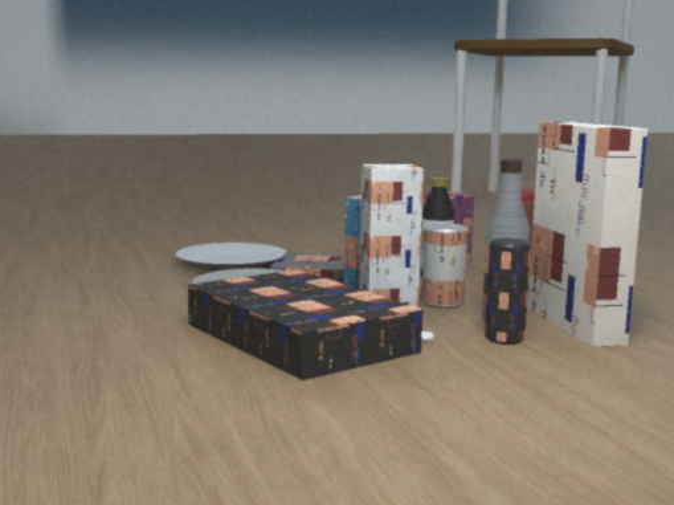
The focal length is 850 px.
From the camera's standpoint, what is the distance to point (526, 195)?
1.654 m

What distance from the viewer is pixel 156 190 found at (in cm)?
268.9

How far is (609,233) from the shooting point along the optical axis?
1.077m

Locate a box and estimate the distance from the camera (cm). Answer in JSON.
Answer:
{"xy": [587, 228], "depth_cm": 111.0}

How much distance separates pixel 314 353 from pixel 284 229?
1031 mm

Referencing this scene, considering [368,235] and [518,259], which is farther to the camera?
[368,235]

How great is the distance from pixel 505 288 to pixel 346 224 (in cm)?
30.0

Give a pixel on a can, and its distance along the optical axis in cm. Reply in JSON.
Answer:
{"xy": [444, 265], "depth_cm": 127.2}

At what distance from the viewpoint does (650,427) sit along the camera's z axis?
841mm

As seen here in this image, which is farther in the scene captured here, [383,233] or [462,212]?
[462,212]

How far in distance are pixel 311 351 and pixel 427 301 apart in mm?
376

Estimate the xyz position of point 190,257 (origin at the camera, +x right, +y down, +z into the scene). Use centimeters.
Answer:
(-27.5, 1.0, 158.5)

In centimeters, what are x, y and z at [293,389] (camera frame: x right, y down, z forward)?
(-4.8, 15.1, 93.4)

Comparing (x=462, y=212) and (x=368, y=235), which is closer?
(x=368, y=235)

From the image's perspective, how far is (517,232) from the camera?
1.175 metres

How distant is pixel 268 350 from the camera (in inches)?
39.89

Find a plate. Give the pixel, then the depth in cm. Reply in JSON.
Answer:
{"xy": [231, 255], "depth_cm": 165.2}

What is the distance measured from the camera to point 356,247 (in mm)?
1286

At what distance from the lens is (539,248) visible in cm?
124.9

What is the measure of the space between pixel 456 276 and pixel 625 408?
428 millimetres
